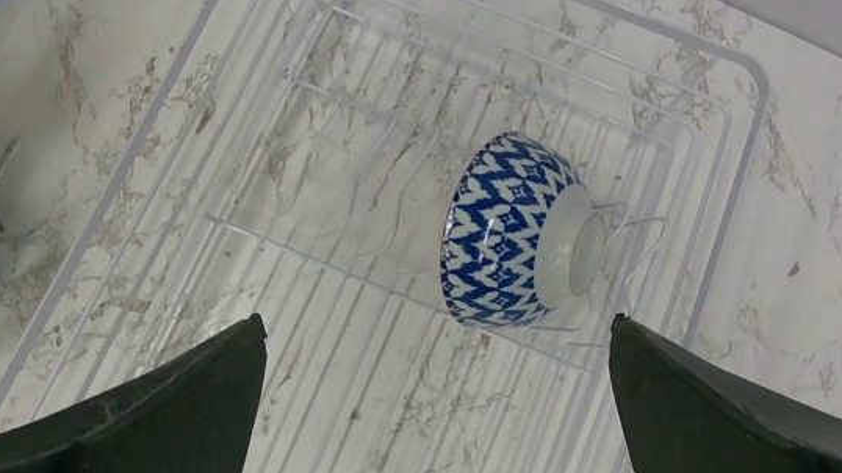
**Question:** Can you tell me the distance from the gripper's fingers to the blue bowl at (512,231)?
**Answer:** 16.1 cm

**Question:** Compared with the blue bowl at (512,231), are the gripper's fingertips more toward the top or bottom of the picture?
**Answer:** bottom

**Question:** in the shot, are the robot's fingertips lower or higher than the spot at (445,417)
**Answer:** higher

